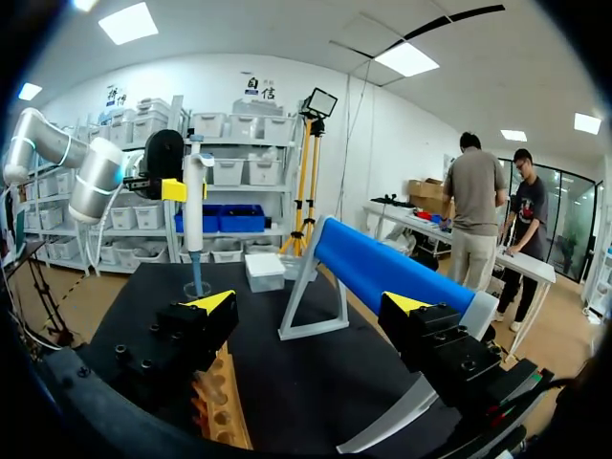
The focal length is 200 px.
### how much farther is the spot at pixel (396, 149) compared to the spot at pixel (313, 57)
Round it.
1.0 m

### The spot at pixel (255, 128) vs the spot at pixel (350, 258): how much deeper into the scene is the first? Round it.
1.4 m

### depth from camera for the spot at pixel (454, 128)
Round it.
3.4 m

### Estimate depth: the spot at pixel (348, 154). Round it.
2.6 m

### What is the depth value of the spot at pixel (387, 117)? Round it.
2.7 m

